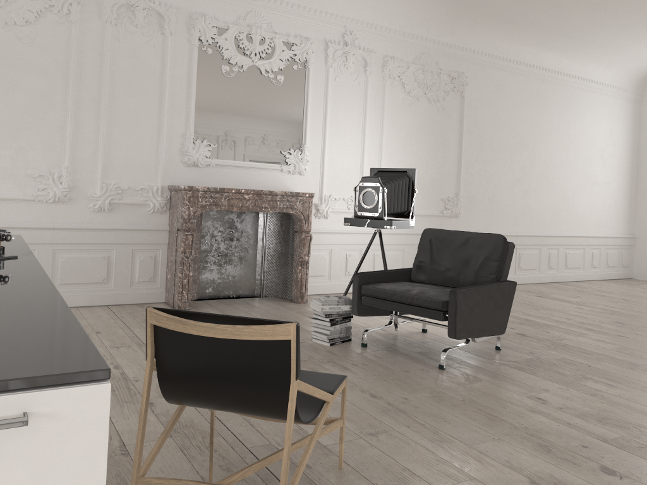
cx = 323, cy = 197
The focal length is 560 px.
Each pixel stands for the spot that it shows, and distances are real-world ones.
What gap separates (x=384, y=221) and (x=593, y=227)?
627 centimetres

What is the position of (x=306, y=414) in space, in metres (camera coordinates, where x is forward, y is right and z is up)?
(2.12, -0.07, -0.82)

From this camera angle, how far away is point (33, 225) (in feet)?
17.1

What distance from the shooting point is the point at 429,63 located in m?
7.71

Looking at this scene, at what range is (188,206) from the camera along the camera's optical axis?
18.2ft

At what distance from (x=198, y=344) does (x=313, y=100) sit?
5162mm

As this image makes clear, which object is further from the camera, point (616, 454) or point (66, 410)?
point (616, 454)

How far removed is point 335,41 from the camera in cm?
692

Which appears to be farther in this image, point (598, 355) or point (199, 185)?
point (199, 185)

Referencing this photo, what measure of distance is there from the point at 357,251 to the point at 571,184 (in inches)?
175

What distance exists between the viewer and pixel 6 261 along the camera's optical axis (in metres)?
2.05

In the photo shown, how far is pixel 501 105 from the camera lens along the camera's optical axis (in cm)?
849

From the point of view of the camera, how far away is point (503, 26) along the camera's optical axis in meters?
8.01

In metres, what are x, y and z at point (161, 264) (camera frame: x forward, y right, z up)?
(5.87, -1.70, -0.70)

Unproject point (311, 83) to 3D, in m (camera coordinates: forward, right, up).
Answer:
(6.76, -0.14, 1.39)

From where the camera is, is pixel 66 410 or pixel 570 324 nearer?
pixel 66 410

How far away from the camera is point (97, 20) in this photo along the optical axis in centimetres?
550

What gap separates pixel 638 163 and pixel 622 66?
1.92m

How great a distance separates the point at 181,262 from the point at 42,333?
456 centimetres

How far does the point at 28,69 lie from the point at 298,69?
2.88 meters

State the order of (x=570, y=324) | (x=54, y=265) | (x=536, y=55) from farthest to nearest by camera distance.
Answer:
(x=536, y=55), (x=570, y=324), (x=54, y=265)

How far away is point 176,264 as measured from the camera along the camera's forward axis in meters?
5.62

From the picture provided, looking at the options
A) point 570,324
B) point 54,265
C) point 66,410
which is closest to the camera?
point 66,410
